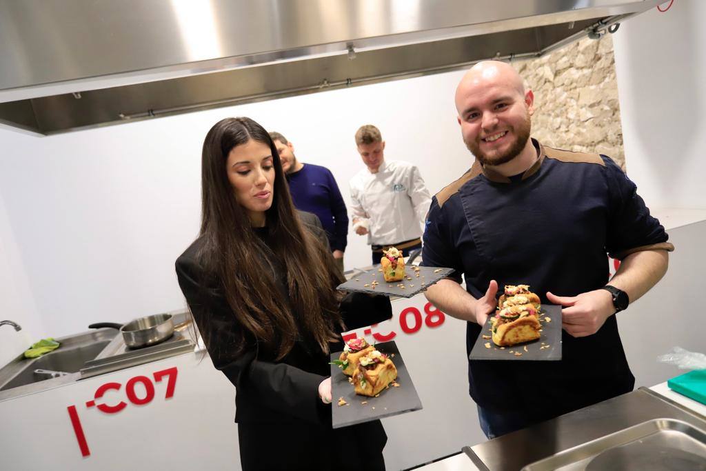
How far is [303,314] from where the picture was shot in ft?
4.57

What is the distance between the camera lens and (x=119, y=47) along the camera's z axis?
1667mm

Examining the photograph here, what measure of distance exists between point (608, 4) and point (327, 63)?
63.5 inches

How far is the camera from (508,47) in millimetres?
2885

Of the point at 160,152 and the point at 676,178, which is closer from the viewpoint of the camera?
the point at 676,178

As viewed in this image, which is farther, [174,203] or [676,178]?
[174,203]

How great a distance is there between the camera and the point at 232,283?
1.30 m

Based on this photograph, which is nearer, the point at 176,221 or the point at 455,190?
the point at 455,190

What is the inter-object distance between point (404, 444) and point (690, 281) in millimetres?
2204

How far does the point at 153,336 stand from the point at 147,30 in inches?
63.4

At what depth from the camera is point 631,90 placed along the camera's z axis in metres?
3.36

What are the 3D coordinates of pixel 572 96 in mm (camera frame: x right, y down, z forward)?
(2180, -1376, 4316)

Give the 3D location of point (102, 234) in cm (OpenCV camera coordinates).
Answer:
(-257, -1, 445)

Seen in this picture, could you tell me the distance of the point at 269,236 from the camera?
1.48m

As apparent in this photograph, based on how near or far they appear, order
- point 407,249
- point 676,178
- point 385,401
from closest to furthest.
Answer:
1. point 385,401
2. point 676,178
3. point 407,249

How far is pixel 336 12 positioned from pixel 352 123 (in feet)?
10.7

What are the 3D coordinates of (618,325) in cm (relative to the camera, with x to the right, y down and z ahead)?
(175, 60, 287)

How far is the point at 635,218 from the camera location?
144 cm

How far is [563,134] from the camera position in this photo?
15.2 feet

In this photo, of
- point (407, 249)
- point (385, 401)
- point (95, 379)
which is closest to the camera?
point (385, 401)

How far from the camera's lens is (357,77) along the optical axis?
2.93 meters

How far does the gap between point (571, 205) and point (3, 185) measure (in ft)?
16.1

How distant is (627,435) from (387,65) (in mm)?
2527
